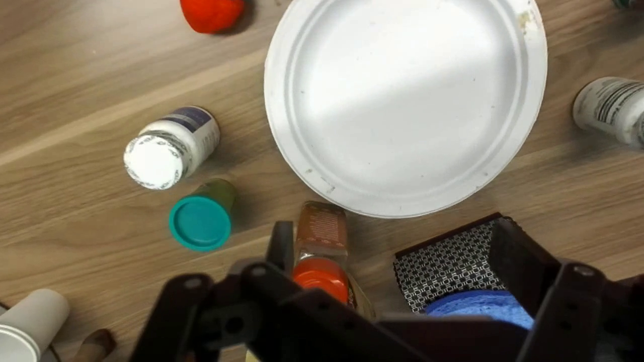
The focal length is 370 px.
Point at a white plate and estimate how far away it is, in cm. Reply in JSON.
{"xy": [402, 195], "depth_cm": 33.3}
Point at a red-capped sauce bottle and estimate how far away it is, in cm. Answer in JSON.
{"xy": [322, 232], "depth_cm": 29.8}
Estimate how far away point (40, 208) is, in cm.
35.7
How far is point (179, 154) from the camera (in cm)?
24.7
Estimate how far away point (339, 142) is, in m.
0.325
